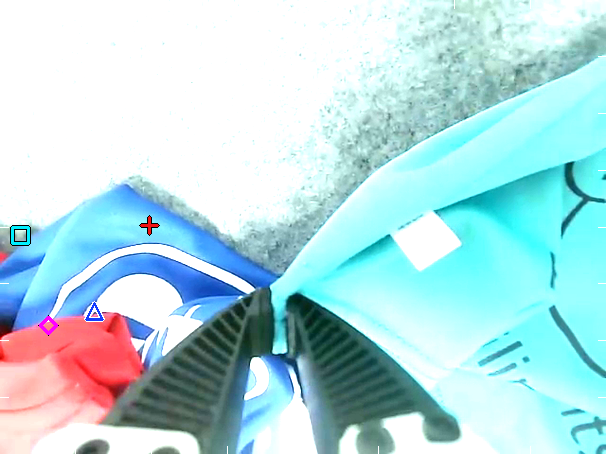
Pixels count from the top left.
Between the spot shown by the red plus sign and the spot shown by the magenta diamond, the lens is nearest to the spot shown by the magenta diamond.
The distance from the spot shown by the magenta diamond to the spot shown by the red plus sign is 5.9 cm.
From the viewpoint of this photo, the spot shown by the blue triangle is 18.7 cm away.
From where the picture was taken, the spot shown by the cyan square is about 24.6 cm away.
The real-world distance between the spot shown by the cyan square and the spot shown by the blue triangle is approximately 9.8 cm.
